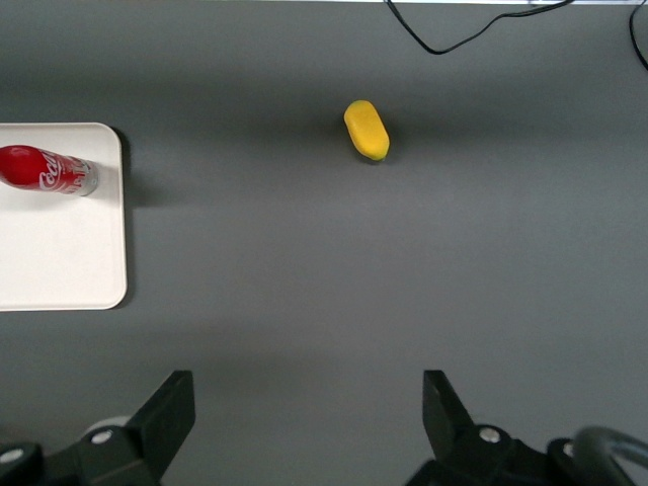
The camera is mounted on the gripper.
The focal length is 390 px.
Prompt: If I'm looking through this camera, how far away is the surface at 104,417? Use cm. Digits only.
Response: 57.5

Prompt: At which pixel can you see a bottle, and how far away, in cm? It may not be in the frame, in which case answer 'not visible'.
Response: 46,168, 44.8 cm

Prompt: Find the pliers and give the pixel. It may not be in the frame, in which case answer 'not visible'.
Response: not visible

